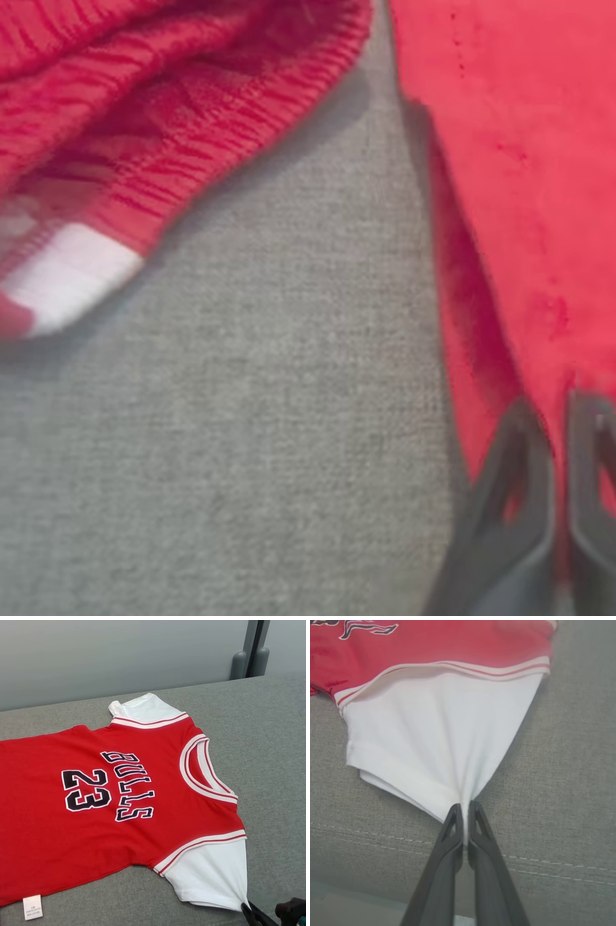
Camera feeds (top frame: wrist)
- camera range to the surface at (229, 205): 15 centimeters
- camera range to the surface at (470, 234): 14 centimeters
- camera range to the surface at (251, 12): 15 centimeters
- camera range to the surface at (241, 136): 15 centimeters
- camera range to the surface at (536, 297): 12 centimeters
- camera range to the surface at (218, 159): 14 centimeters
